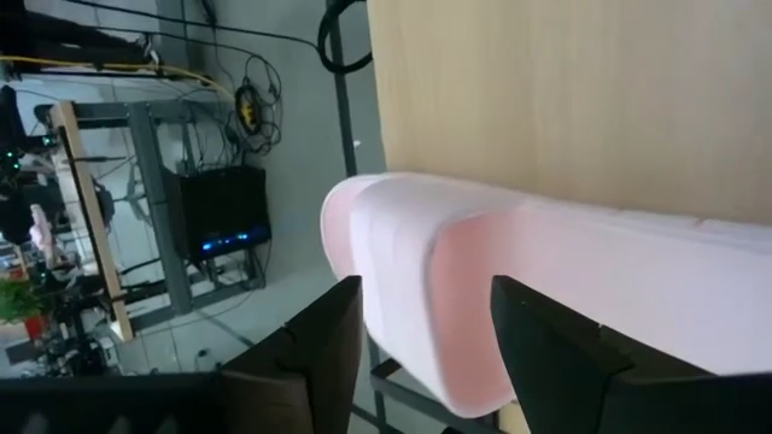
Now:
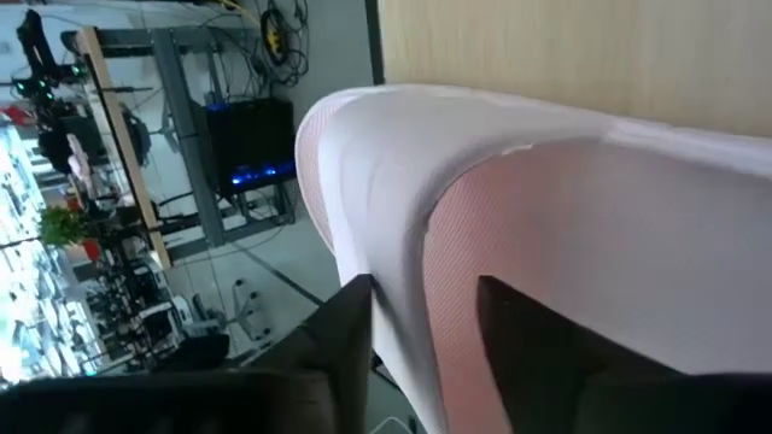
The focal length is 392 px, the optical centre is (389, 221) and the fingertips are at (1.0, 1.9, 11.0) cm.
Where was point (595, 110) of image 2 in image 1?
[517, 190]
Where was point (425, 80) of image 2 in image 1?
[414, 167]
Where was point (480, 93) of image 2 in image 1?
[451, 180]
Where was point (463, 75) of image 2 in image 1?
[437, 164]
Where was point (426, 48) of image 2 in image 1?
[414, 149]
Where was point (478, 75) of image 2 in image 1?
[447, 165]
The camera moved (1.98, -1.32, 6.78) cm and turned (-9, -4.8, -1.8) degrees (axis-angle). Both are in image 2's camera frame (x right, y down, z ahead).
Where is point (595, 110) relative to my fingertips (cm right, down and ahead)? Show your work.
In image 1: (517, 190)
Lens distortion: small
With the camera's turn undone = (517, 190) rotated by (9, 4.8, 1.8) degrees = (560, 130)
Shift in x = 560 - 595 = -35 px
Pixels from centre = 560 - 389 = 171 px
Depth = (focal length * move right - pixels from centre * move ahead) / shift = (392 * 1.98 - 171 * 6.78) / (-35) = (776.16 - 1159.38) / (-35) = -383.22 / (-35) = 10.9 cm
Right of the camera = (x - centre x) * depth / focal length = (595 - 389) * 10.9 / 392 = 5.7 cm
Down from the camera = (y - centre y) * depth / focal length = (110 - 221) * 10.9 / 392 = -3.1 cm
From the fingertips = (right, down, depth) - fingertips = (5.7, -3.1, 10.9) - (1.0, 1.9, 11.0) = (4.7, -5.0, -0.1) cm
If I closed now, would that point be between the fingertips? no
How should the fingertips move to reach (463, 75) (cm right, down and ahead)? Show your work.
In image 1: (437, 164)
Lens distortion: small
With the camera's turn undone = (437, 164) rotated by (9, 4.8, 1.8) degrees = (476, 100)
Shift in y = 100 - 75 = 25 px
Pixels from centre = 100 - 221 = -121 px
Depth = (focal length * move down - pixels from centre * move ahead) / shift = (392 * (-1.32) - (-121) * 6.78) / 25 = (-517.44 - (-820.38)) / 25 = 302.94 / 25 = 12.1 cm
Right of the camera = (x - centre x) * depth / focal length = (463 - 389) * 12.1 / 392 = 2.3 cm
Down from the camera = (y - centre y) * depth / focal length = (75 - 221) * 12.1 / 392 = -4.5 cm
From the fingertips = (right, down, depth) - fingertips = (2.3, -4.5, 12.1) - (1.0, 1.9, 11.0) = (1.3, -6.4, 1.1) cm
If I closed now, would that point be between the fingertips? no
